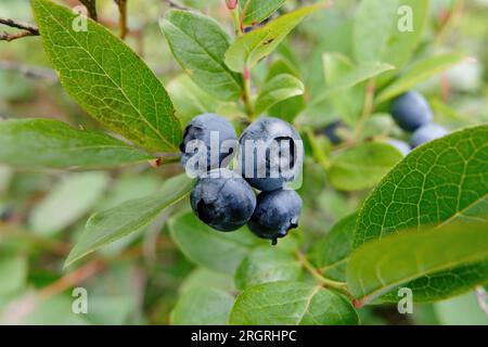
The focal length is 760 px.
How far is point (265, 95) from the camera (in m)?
0.153
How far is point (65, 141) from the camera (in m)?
0.130
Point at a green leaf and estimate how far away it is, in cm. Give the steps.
Pixel: (292, 306)
Edge pixels: (234, 305), (355, 310)
Size in pixels = √((355 - 234)² + (310 - 305)²) = 121 px
Actual size ≈ 2.2 cm
Distance = focal length · actual size / size in pixels = 760 · 2.2 / 121 = 13.8 cm
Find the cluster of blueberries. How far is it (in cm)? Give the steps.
Pixel: (251, 172)
Edge pixels: (191, 120), (296, 227)
Size in pixels = √((296 - 191)² + (227 - 120)²) = 150 px
Actual size ≈ 2.8 cm
Distance = focal length · actual size / size in pixels = 760 · 2.8 / 150 = 14.2 cm
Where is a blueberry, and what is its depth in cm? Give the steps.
Pixel: (270, 154)
Edge pixels: (266, 190), (274, 118)
Size in pixels = √((274 - 266)² + (190 - 118)²) = 72 px
Actual size ≈ 1.3 cm
Distance = focal length · actual size / size in pixels = 760 · 1.3 / 72 = 13.7 cm
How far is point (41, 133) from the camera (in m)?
0.128
